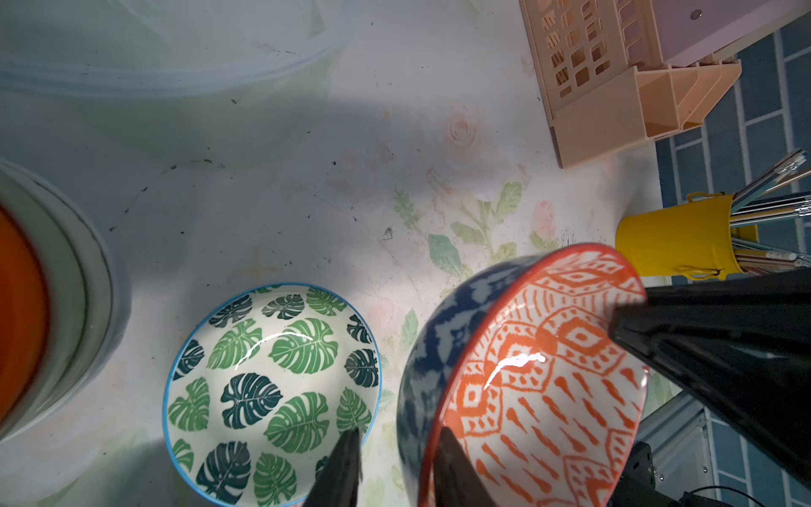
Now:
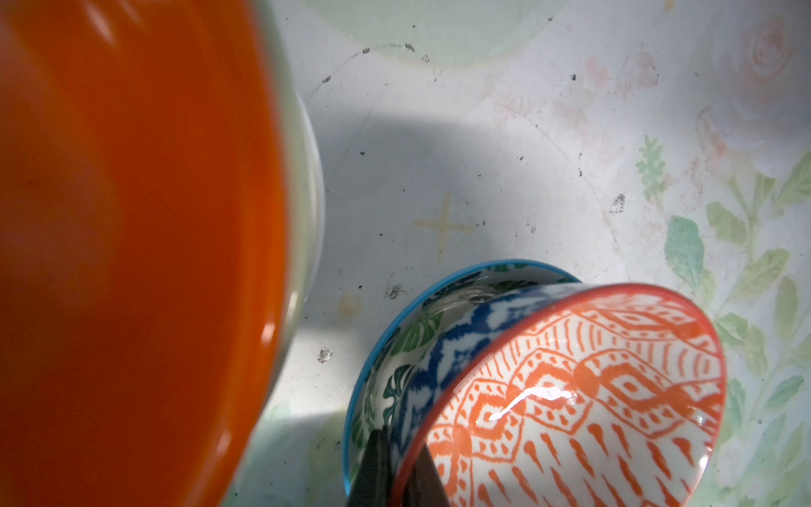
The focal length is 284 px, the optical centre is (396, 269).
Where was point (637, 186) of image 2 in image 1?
[398, 220]
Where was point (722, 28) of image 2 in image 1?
[425, 124]
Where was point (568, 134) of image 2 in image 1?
[340, 196]
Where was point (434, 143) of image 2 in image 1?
[239, 217]
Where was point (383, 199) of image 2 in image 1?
[204, 260]
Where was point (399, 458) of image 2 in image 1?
on the gripper
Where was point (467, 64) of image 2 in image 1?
[254, 165]
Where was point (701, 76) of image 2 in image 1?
[421, 151]
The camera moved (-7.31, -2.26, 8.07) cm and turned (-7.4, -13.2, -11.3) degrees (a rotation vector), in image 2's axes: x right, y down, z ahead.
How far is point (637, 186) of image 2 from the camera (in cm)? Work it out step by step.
Match in image 1: (398, 220)
Lens distortion: small
With the camera's turn undone = (398, 220) rotated by (7.4, 13.2, 11.3) degrees = (480, 187)
Shift in x = 480 − 637 = -157 px
Pixels from centre = 480 − 396 = 84 px
Depth = (focal length × move right − pixels from centre × move ahead) / shift = (284 × (-7.31) − 84 × 8.07) / (-157) = (-2076.04 − 677.88) / (-157) = -2753.92 / (-157) = 17.5 cm
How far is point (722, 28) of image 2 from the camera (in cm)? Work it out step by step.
Match in image 1: (425, 124)
Lens distortion: small, but non-square pixels can throw off triangulation
Estimated depth ≈ 17.1 cm
